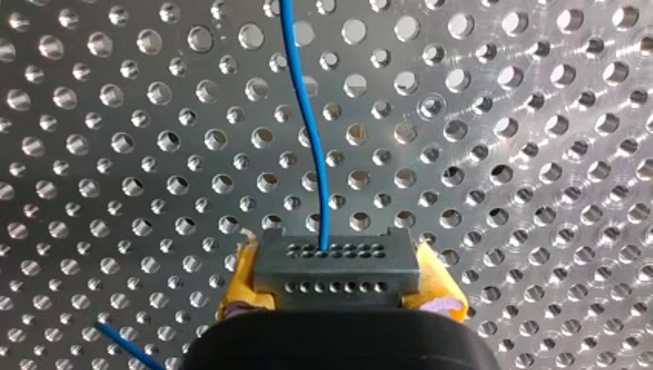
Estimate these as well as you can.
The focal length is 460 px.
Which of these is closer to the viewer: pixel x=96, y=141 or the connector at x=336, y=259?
connector at x=336, y=259
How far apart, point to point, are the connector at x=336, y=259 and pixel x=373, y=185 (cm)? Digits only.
8.2
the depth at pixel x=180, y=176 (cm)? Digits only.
20.5
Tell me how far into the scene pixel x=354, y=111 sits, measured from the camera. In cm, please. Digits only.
19.0
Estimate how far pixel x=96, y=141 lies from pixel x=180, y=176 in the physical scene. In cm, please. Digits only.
3.8
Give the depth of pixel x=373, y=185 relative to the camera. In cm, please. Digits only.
20.3
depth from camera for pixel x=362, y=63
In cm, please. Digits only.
18.3
